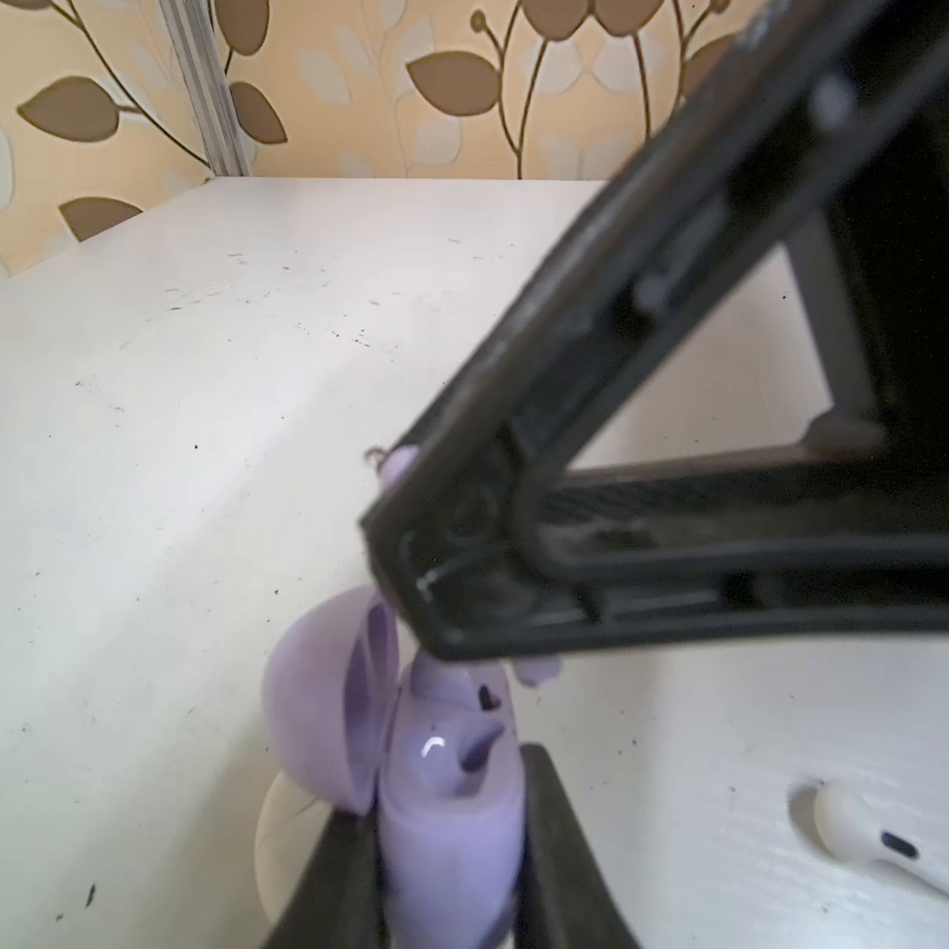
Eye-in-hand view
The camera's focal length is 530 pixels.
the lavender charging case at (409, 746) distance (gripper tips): 17 mm.
